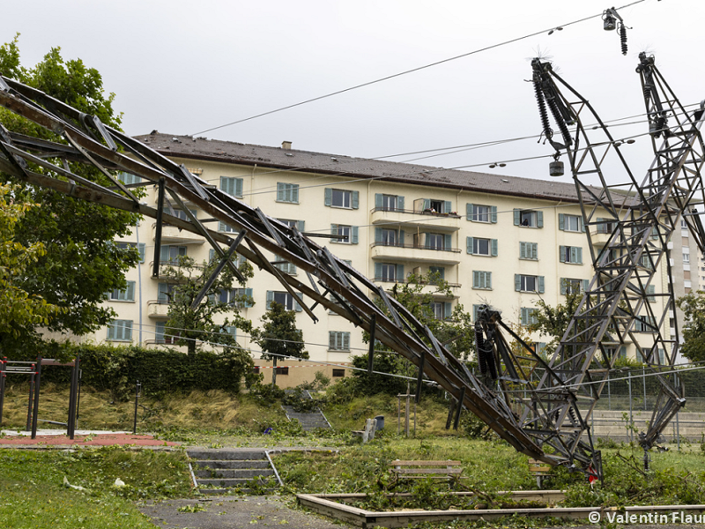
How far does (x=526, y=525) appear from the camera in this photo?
460 inches

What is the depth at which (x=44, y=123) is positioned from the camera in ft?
26.6

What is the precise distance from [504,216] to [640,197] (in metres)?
38.0

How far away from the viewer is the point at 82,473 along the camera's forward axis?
593 inches

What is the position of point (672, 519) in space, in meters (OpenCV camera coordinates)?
(5.43, 4.32, 11.91)

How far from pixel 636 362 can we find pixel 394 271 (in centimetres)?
1804

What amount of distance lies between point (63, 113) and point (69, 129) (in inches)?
34.2

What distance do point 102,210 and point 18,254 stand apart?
420 centimetres

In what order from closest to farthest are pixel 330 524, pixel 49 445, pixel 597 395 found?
pixel 330 524, pixel 597 395, pixel 49 445

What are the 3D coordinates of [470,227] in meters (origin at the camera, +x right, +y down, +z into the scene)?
(8.62, -2.75, 51.37)

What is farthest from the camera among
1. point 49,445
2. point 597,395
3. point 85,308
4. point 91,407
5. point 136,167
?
point 91,407

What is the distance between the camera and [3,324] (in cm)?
1419

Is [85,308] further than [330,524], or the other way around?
[85,308]

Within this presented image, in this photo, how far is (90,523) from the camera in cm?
992

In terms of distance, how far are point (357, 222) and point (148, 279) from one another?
1443 cm

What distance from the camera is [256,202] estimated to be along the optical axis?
151ft

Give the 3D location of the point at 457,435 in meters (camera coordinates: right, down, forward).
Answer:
(4.31, 7.01, 28.65)

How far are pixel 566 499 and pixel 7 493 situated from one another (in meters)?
9.91

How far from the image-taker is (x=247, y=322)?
36353mm

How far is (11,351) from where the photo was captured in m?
19.4

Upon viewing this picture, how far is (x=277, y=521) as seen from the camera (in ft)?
39.2

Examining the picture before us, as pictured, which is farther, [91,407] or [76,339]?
[76,339]

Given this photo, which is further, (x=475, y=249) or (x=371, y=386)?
(x=475, y=249)
